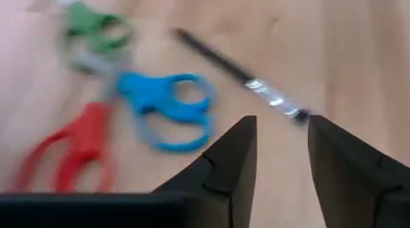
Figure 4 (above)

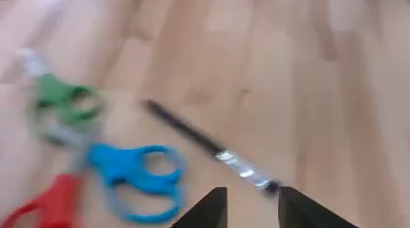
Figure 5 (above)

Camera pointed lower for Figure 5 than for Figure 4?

no

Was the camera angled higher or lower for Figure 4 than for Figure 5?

lower

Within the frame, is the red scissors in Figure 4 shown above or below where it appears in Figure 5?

above

